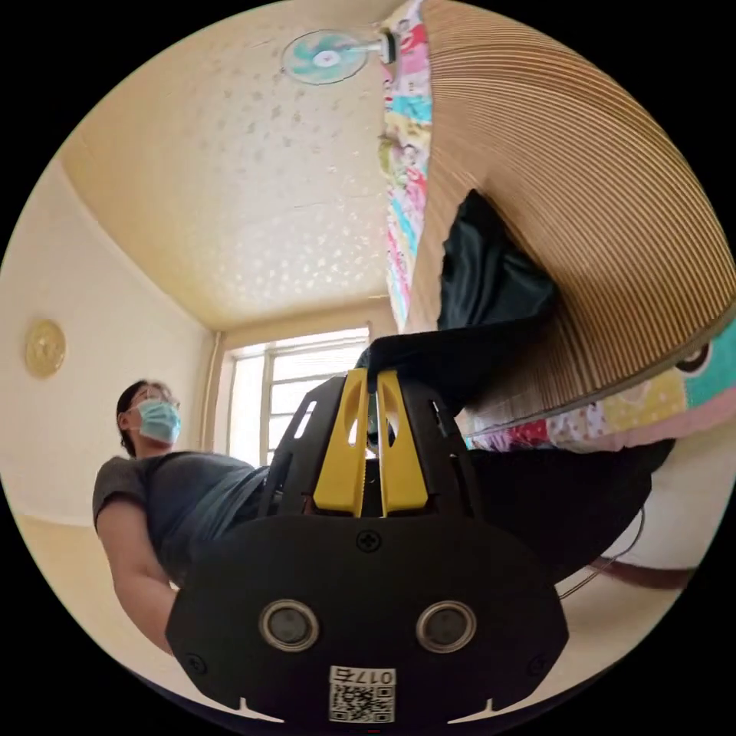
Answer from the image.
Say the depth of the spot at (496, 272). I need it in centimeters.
~28.0 cm

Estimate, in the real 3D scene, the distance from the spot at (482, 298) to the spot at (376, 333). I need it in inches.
~92.0 in

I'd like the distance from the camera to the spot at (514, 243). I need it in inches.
~9.2 in

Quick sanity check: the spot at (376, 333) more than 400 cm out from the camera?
No

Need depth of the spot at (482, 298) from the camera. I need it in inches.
~13.6 in

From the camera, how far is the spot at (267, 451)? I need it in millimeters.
~2536 mm

